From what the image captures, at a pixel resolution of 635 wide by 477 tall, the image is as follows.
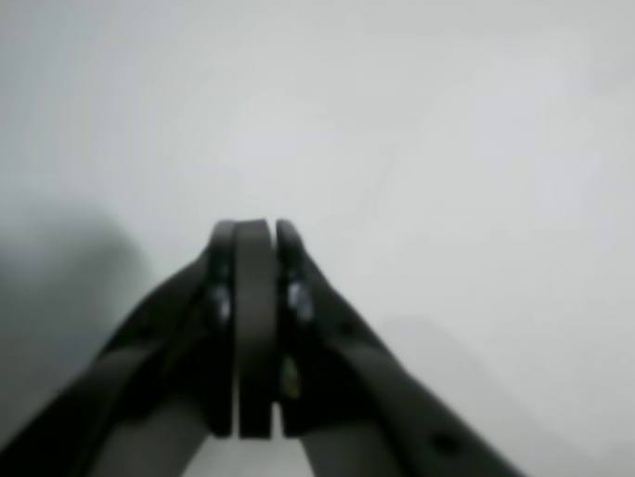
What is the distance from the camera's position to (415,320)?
189 mm

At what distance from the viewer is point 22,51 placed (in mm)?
245

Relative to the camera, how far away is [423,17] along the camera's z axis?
0.20 metres

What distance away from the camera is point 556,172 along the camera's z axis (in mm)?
184

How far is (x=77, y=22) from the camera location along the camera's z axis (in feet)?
0.78

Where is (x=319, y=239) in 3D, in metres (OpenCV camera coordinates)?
(0.000, 0.001, 0.199)

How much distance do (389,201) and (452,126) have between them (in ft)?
0.11

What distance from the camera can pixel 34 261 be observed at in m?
0.23

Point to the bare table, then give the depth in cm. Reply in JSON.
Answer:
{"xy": [477, 149], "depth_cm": 19.0}

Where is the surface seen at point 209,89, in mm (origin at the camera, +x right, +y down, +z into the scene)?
(-47, -64, 217)

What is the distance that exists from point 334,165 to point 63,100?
0.14 meters

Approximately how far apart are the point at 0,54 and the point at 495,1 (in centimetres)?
23.6

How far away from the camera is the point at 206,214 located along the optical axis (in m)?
0.21

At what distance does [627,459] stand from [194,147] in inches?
7.51

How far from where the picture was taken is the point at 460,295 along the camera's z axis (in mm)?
187
